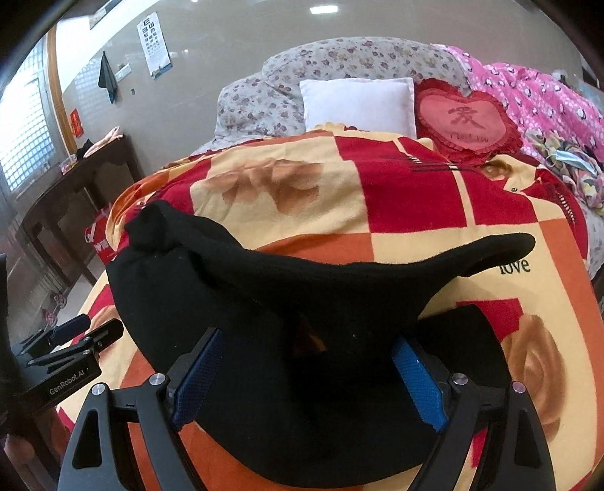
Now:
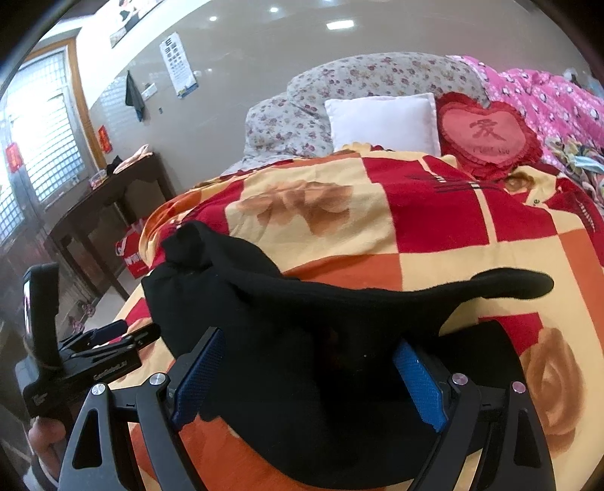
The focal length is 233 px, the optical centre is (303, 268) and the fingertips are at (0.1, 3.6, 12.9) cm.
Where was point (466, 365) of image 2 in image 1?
[449, 352]
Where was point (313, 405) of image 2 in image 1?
[287, 396]
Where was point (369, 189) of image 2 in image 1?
[340, 167]
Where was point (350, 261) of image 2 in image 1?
[318, 240]
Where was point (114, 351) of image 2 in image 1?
[70, 358]
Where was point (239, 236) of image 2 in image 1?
[204, 215]
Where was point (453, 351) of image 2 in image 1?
[433, 337]
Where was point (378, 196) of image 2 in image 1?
[349, 173]
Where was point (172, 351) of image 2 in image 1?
[140, 346]
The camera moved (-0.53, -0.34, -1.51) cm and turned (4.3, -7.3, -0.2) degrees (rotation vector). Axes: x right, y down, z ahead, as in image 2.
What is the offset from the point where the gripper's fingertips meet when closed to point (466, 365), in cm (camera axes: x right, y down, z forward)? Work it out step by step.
In image 1: (449, 352)
Lens distortion: too large to triangulate
Depth by eye ≈ 14.3 cm
Right of the camera ≈ 13.3 cm
Down from the camera ≈ 7.9 cm
Offset = (right, down, depth) − fingertips = (13.3, 7.9, 14.3) − (0.1, 3.6, 12.9) = (13.2, 4.3, 1.4) cm
Between the fingers? no
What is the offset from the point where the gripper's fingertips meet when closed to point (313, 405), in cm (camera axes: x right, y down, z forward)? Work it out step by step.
In image 1: (287, 396)
Lens distortion: too large to triangulate
Depth by eye ≈ 14.2 cm
Right of the camera ≈ 0.7 cm
Down from the camera ≈ 9.6 cm
Offset = (right, down, depth) − fingertips = (0.7, 9.6, 14.2) − (0.1, 3.6, 12.9) = (0.6, 6.0, 1.3) cm
Between the fingers? no
